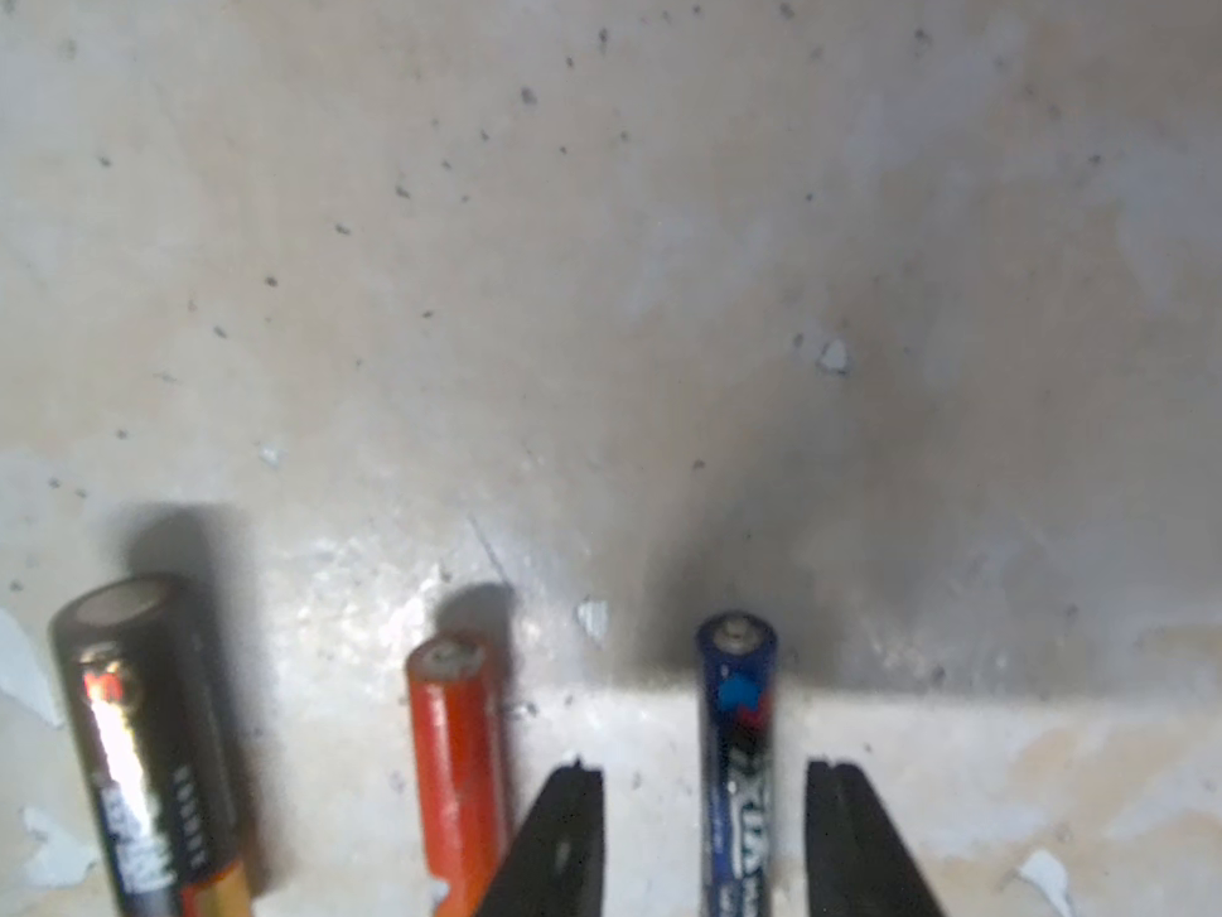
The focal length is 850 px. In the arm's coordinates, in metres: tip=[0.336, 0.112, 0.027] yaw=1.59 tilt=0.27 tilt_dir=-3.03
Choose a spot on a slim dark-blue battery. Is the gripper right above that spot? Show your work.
Slim dark-blue battery: pixel (733, 792)
Where the gripper would land: (705, 780)
Offset right in the picture ~ 0.003 m
Offset up in the picture ~ -0.002 m
Picture right, in the arm's axes = (cos(yaw), sin(yaw)) = (cos(1.59), sin(1.59)) = (-0.019, 1.000)
Picture up, in the arm's axes = (-sin(yaw), cos(yaw)) = (-1.000, -0.019)
Move = offset right * picture right + offset up * picture up = 0.003 * (-0.019, 1.000) + (-0.002) * (-1.000, -0.019) = (0.002, 0.003) m
New position = tip + move = (0.336, 0.112) + (0.002, 0.003) = (0.338, 0.115) m
Distance to move = sqrt(0.002**2 + 0.003**2) = 0.004 m
Lined up (within 0.02 m)? 0.004 < 0.02, so yes
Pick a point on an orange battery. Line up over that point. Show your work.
Orange battery: pixel (455, 742)
Where the gripper would land: (705, 780)
Offset right in the picture ~ -0.030 m
Offset up in the picture ~ 0.005 m
Picture right, in the arm's axes = (cos(yaw), sin(yaw)) = (cos(1.59), sin(1.59)) = (-0.019, 1.000)
Picture up, in the arm's axes = (-sin(yaw), cos(yaw)) = (-1.000, -0.019)
Move = offset right * picture right + offset up * picture up = -0.030 * (-0.019, 1.000) + 0.005 * (-1.000, -0.019) = (-0.004, -0.030) m
New position = tip + move = (0.336, 0.112) + (-0.004, -0.030) = (0.332, 0.082) m
Distance to move = sqrt((-0.004)**2 + (-0.030)**2) = 0.030 m
Lined up before moving (within 0.02 m)? 0.030 >= 0.02, so no
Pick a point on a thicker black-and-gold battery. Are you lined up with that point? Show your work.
Thicker black-and-gold battery: pixel (159, 792)
Where the gripper would land: (705, 780)
Offset right in the picture ~ -0.064 m
Offset up in the picture ~ -0.001 m
Picture right, in the arm's axes = (cos(yaw), sin(yaw)) = (cos(1.59), sin(1.59)) = (-0.019, 1.000)
Picture up, in the arm's axes = (-sin(yaw), cos(yaw)) = (-1.000, -0.019)
Move = offset right * picture right + offset up * picture up = -0.064 * (-0.019, 1.000) + (-0.001) * (-1.000, -0.019) = (0.002, -0.064) m
New position = tip + move = (0.336, 0.112) + (0.002, -0.064) = (0.338, 0.048) m
Distance to move = sqrt(0.002**2 + (-0.064)**2) = 0.064 m
Lined up (within 0.02 m)? 0.064 >= 0.02, so no
